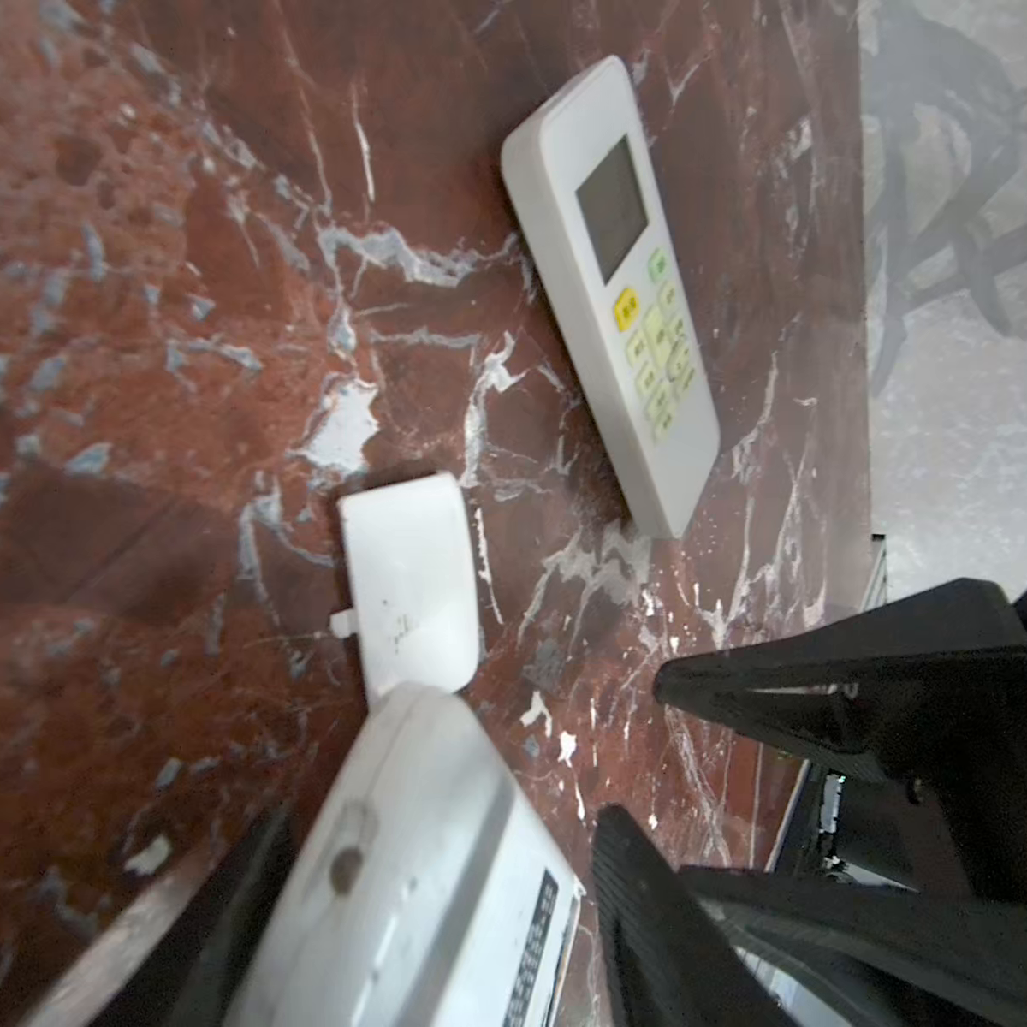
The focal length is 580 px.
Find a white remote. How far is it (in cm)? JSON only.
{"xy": [578, 173], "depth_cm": 14.5}
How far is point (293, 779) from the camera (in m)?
0.114
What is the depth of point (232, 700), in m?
0.104
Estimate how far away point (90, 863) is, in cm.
8.9
